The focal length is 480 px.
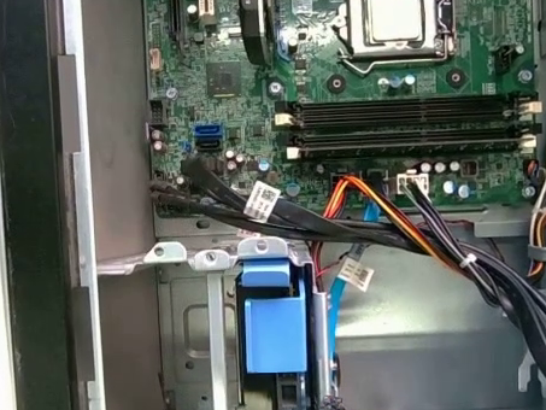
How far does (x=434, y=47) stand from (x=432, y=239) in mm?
127

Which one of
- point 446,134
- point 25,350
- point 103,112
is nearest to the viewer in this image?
point 25,350

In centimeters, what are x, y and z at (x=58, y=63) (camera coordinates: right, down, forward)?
(-6.9, -4.5, 15.7)

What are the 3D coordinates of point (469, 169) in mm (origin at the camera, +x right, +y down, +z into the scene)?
(122, -22, 298)

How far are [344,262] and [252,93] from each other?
12.3cm

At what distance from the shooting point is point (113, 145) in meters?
0.241

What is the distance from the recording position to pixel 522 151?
0.992ft

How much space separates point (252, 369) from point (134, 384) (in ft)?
0.384

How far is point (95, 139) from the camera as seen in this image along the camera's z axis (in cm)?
21.7

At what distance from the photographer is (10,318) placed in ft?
0.494

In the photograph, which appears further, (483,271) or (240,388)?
(483,271)

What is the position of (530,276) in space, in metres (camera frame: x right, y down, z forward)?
(0.152, 0.042, 0.275)

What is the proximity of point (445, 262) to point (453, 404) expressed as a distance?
0.422 feet

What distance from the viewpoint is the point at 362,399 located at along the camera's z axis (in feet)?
1.037

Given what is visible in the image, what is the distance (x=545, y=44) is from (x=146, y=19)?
0.255m

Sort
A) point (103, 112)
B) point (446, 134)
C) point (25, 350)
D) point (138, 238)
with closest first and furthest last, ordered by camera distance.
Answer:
point (25, 350), point (103, 112), point (138, 238), point (446, 134)

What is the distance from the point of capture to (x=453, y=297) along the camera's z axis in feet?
1.041

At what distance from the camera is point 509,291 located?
0.782 feet

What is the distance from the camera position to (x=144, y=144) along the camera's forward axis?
0.297 m

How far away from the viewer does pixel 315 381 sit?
0.174 m

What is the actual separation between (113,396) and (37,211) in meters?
0.110

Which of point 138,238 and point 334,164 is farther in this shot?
point 334,164

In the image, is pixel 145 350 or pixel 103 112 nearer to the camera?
pixel 103 112
